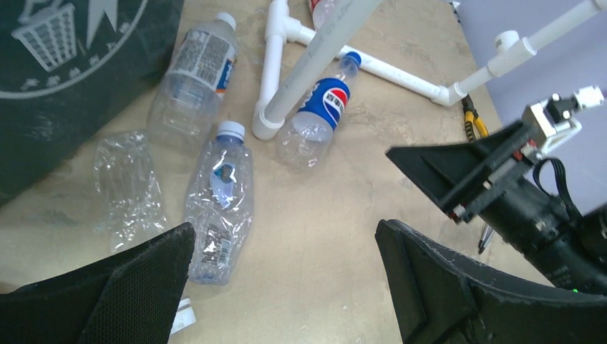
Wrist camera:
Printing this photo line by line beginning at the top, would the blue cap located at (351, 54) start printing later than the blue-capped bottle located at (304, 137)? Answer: No
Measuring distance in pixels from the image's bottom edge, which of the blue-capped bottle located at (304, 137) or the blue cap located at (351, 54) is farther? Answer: The blue cap
